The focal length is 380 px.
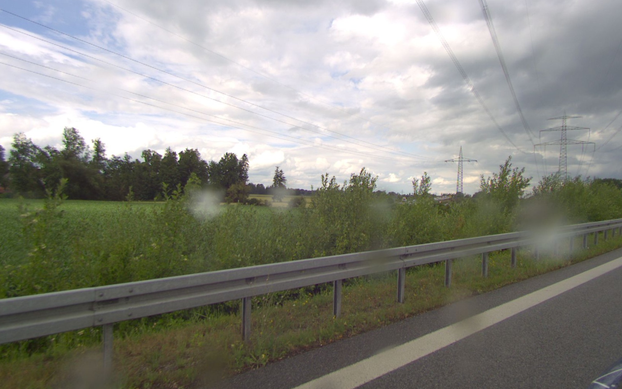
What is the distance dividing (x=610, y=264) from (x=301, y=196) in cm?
820

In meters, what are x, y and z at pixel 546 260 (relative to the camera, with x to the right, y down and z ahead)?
(5.24, 1.41, 8.64)

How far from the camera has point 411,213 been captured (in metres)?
9.66

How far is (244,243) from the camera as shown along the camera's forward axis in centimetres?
764

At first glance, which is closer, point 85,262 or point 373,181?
point 85,262

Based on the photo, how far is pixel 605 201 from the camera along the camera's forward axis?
72.0 feet

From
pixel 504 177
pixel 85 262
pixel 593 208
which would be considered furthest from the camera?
pixel 593 208

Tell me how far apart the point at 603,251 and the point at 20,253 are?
95.8 ft

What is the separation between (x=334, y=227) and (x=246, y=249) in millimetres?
2428

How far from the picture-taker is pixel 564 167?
28870 millimetres

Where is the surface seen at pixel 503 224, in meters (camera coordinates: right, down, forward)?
(6.77, 1.01, 13.59)

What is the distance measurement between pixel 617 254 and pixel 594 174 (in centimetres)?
2416

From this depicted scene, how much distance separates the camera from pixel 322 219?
8151 millimetres

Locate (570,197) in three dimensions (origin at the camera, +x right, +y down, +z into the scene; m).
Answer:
(13.99, 0.15, 20.90)

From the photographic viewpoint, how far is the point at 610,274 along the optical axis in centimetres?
740

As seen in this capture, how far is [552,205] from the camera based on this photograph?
66.5 ft

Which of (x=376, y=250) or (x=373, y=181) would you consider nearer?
(x=376, y=250)

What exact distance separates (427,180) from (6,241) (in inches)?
1182

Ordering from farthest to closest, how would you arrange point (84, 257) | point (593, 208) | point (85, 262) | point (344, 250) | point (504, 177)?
point (593, 208) > point (504, 177) > point (344, 250) > point (85, 262) > point (84, 257)

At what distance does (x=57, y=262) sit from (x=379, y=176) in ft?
31.5

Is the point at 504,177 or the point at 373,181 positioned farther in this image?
the point at 504,177

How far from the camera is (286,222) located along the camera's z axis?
8.74 metres

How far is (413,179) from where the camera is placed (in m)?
14.4
